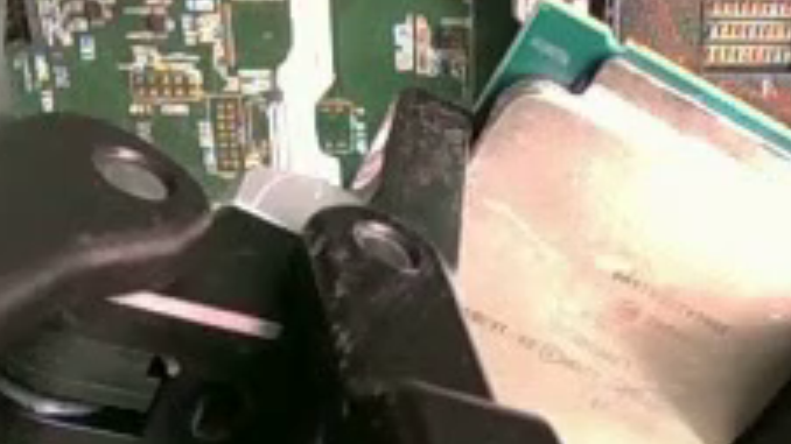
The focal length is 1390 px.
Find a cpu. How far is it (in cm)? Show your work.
Position in the image: (645, 267)
Opposite edges: (473, 126), (781, 379)
Size in the image = sqrt((781 - 473)^2 + (379 - 126)^2) = 399 px
True size ≈ 4.3 cm
Distance from the camera = focal length * true size / size in the image = 1390 * 4.3 / 399 = 15.0 cm
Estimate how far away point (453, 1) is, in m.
0.260
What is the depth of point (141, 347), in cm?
11.0
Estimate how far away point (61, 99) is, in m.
0.270
